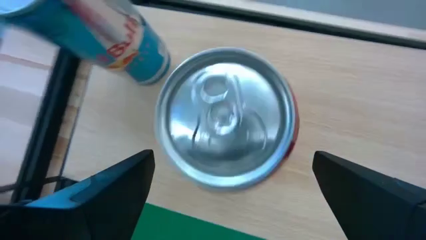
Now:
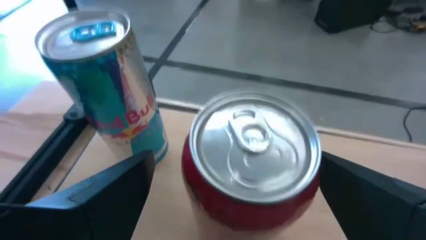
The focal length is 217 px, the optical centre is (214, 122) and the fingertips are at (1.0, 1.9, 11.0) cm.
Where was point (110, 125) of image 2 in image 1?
[96, 60]
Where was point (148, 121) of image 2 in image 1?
[137, 48]
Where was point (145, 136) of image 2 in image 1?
[139, 62]
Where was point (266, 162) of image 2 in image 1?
[234, 140]
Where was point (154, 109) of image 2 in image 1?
[140, 24]
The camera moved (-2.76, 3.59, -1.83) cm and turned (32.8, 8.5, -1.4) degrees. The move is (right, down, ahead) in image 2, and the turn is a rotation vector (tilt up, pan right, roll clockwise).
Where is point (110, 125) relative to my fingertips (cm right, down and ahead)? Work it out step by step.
Same point in image 1: (96, 60)
Lens distortion: small
Corrected for the turn = (96, 60) rotated by (-32.8, -8.5, 1.4) degrees = (50, 184)
Disparity in x = 50 - 110 = -60 px
Pixels from centre = 50 - 214 = -164 px
Depth = (focal length * move right - pixels from centre * move ahead) / disparity = (217 * (-2.76) - (-164) * (-1.83)) / (-60) = (-598.92 - 300.12) / (-60) = -899.04 / (-60) = 15.0 cm
Right of the camera = (x - centre x) * depth / focal length = (110 - 214) * 15.0 / 217 = -7.2 cm
Down from the camera = (y - centre y) * depth / focal length = (125 - 122) * 15.0 / 217 = 0.2 cm
From the fingertips = (right, down, depth) - fingertips = (-7.2, 0.2, 15.0) - (1.0, 1.9, 11.0) = (-8.2, -1.7, 4.0) cm
Between the fingers? no
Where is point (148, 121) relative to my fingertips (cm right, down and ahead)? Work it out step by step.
Same point in image 1: (137, 48)
Lens distortion: small
Corrected for the turn = (137, 48) rotated by (-32.8, -8.5, 1.4) degrees = (101, 173)
Disparity in y = 173 - 121 = 52 px
Pixels from centre = 173 - 122 = 51 px
Depth = (focal length * move down - pixels from centre * move ahead) / disparity = (217 * 3.59 - 51 * (-1.83)) / 52 = (779.03 - (-93.33)) / 52 = 872.36 / 52 = 16.8 cm
Right of the camera = (x - centre x) * depth / focal length = (148 - 214) * 16.8 / 217 = -5.1 cm
Down from the camera = (y - centre y) * depth / focal length = (121 - 122) * 16.8 / 217 = -0.1 cm
From the fingertips = (right, down, depth) - fingertips = (-5.1, -0.1, 16.8) - (1.0, 1.9, 11.0) = (-6.1, -2.0, 5.8) cm
Between the fingers? no
